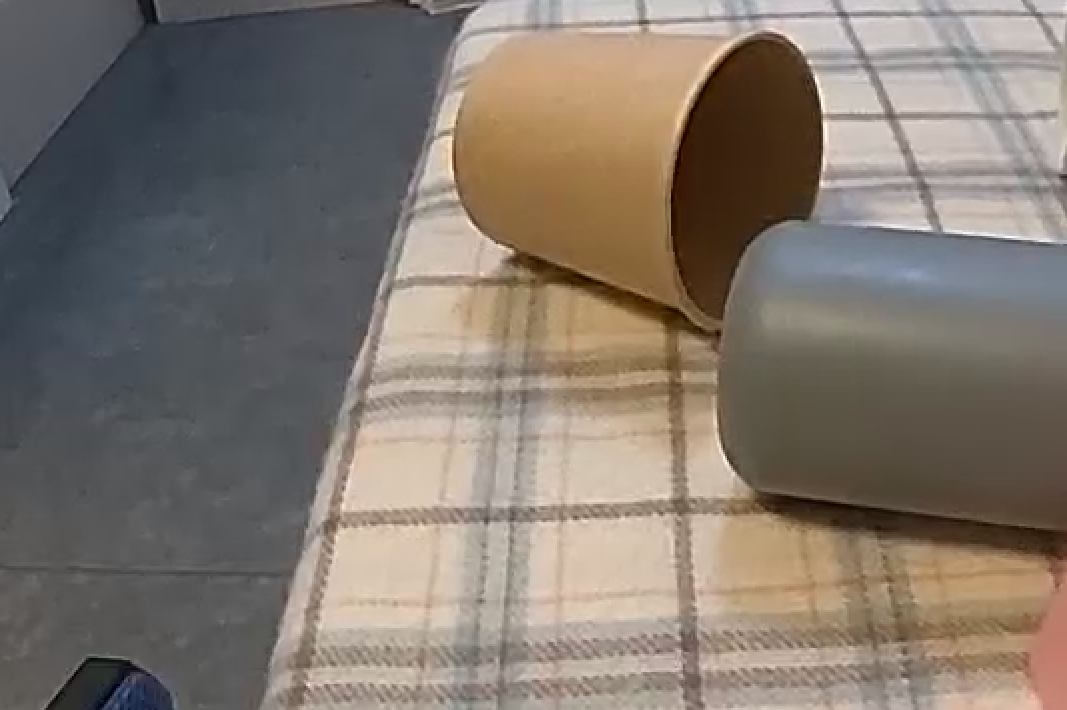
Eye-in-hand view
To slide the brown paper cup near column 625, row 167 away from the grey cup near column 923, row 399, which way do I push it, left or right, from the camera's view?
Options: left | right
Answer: left
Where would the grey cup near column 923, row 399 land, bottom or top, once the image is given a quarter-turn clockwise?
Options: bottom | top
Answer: bottom
